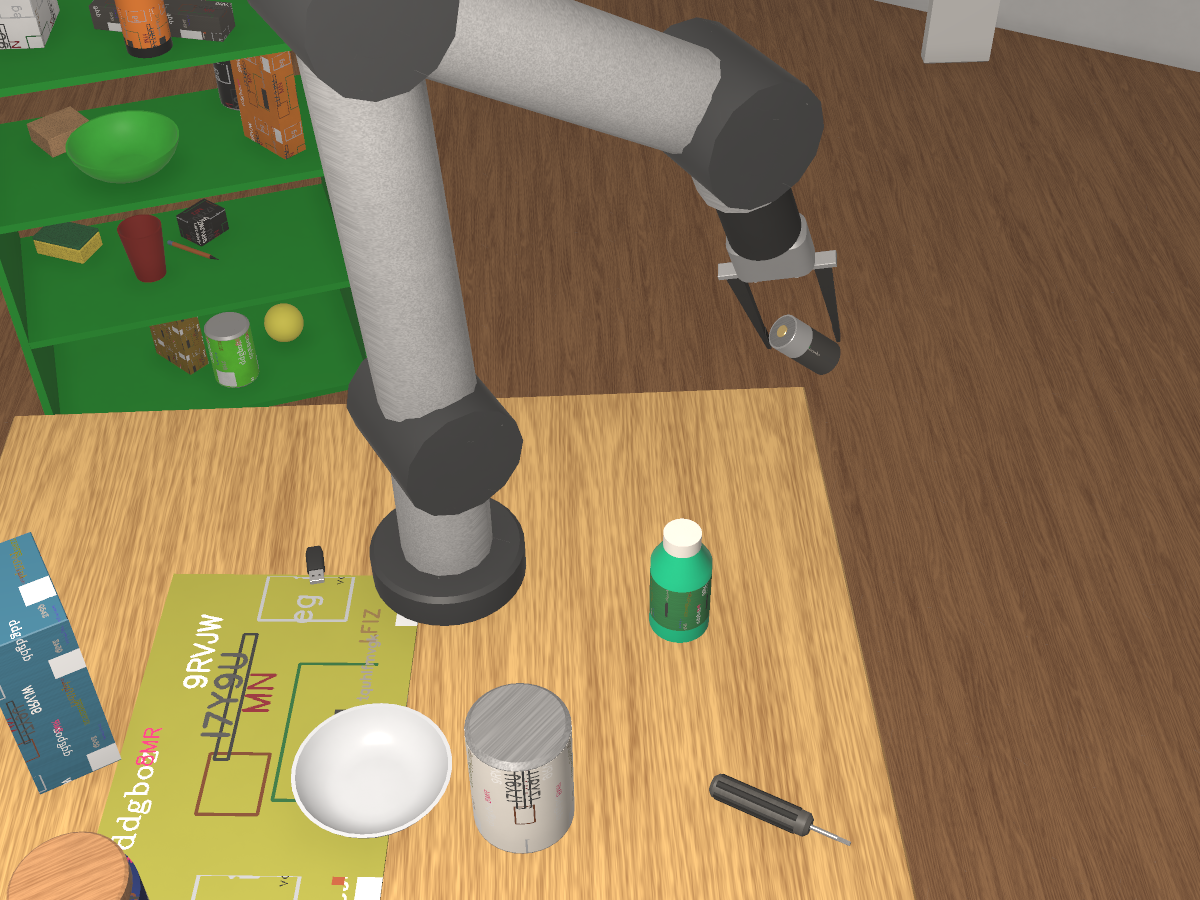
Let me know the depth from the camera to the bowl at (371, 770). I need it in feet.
3.8ft
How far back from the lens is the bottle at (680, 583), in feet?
3.9ft
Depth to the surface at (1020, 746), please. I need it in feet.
6.7ft
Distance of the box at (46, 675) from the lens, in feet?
3.5ft
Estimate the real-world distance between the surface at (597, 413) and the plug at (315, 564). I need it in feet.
1.0ft
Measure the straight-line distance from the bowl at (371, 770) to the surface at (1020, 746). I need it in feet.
3.8ft
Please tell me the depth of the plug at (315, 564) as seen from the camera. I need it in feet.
4.2ft
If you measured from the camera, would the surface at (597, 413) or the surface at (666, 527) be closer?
the surface at (666, 527)
